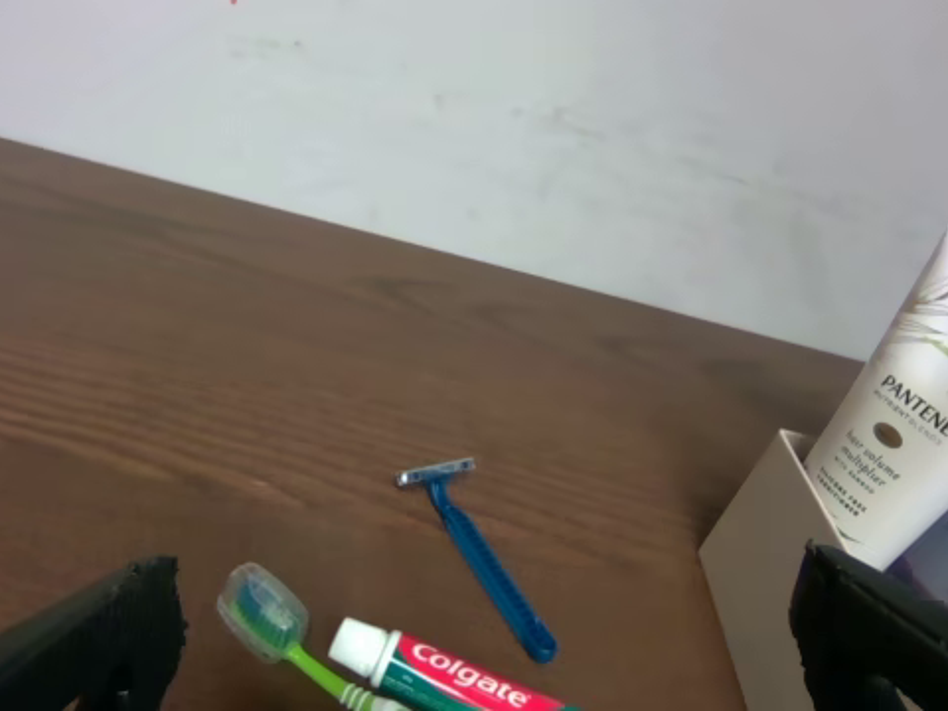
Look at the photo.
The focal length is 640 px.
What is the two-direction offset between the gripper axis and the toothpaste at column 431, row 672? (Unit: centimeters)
Left 1.6 centimeters / down 14.0 centimeters.
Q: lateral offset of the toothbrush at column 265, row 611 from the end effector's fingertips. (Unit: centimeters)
Left 7.9 centimeters.
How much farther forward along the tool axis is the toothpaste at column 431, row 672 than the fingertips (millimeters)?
93 millimeters.
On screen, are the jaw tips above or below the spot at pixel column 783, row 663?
Above.
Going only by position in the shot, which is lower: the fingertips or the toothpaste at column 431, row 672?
The toothpaste at column 431, row 672.
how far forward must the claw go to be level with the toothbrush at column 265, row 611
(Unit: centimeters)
10.5 centimeters.
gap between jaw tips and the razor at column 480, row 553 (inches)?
8.9 inches.
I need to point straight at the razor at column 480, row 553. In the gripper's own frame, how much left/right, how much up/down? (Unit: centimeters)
Right 0.3 centimeters / down 15.1 centimeters.
